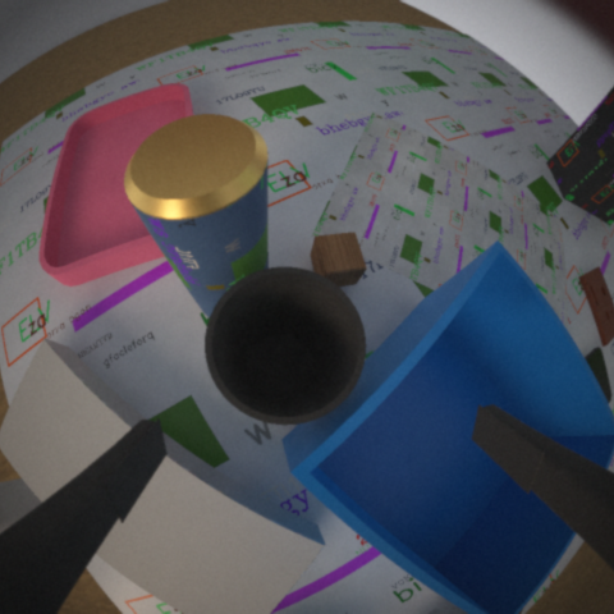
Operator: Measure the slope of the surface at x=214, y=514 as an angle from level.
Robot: 0°
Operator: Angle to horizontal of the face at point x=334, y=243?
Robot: 0°
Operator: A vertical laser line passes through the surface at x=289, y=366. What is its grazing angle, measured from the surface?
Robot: 90°
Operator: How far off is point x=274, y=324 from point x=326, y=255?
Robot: 2.3 inches
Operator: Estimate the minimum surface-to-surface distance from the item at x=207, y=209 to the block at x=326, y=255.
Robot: 1.4 inches
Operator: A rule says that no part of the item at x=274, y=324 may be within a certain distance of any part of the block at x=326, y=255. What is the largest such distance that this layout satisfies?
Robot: 1.4 inches
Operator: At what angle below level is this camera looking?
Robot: 71°
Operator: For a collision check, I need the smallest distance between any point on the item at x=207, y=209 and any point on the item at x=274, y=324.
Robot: 0.3 inches
